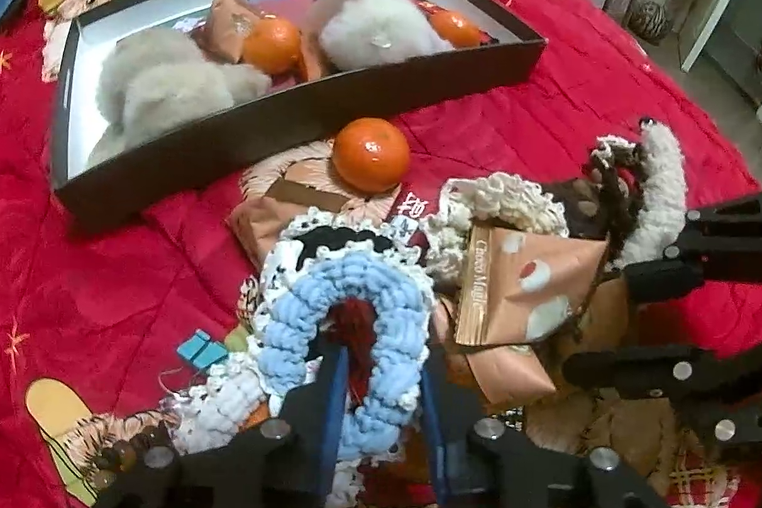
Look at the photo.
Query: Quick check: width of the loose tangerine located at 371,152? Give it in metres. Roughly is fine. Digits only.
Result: 0.04
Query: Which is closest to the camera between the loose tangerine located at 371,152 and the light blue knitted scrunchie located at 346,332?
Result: light blue knitted scrunchie
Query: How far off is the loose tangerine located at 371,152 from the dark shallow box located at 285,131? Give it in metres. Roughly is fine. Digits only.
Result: 0.04
